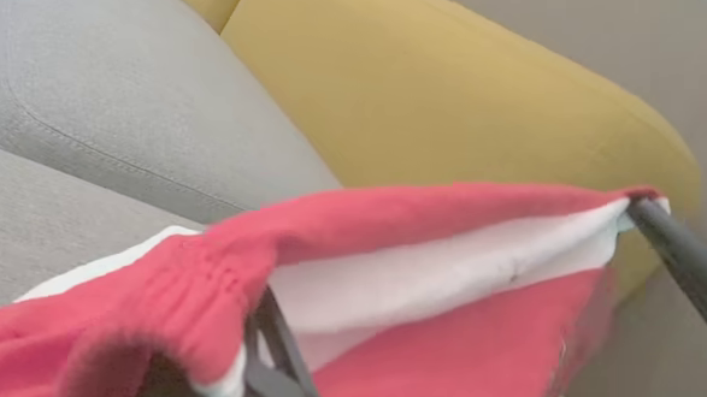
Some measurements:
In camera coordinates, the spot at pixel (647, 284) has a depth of 0.981m.
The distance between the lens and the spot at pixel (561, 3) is 1.295m.
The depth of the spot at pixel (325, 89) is 1.166m.
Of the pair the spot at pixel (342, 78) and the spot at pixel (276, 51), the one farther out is the spot at pixel (276, 51).
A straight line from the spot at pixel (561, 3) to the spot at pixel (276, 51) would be 0.579m long.
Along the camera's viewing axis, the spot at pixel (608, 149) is 0.799m out.
